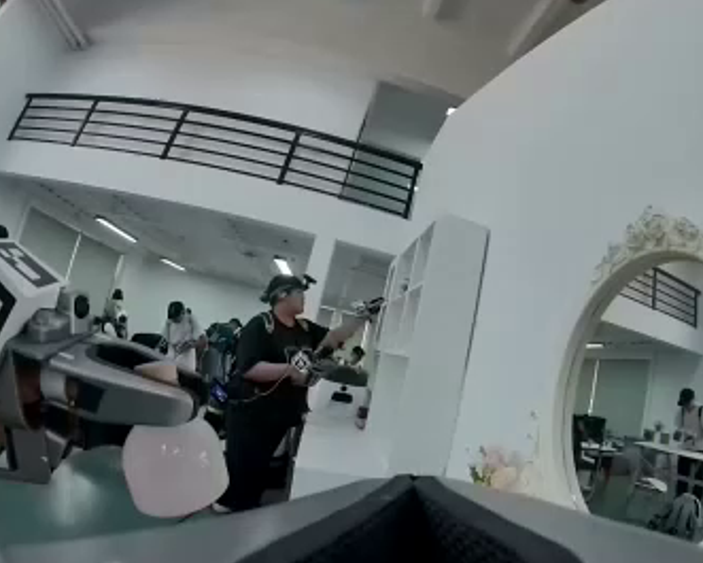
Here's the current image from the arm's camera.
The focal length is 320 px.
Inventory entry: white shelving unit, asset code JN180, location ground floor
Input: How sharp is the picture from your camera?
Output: The picture is rather soft and lacks fine detail, especially in the background.
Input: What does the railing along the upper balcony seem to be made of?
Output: Black-painted metal
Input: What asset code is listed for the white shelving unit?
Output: The asset code listed for the white shelving unit is JN180.
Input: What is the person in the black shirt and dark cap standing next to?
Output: They are standing next to a white shelving unit.
Input: What distance is the surface at (404, 215) from the camera at? Use a full sentence.
Output: The range from the camera to the surface at (404, 215) is 3.65 meters.
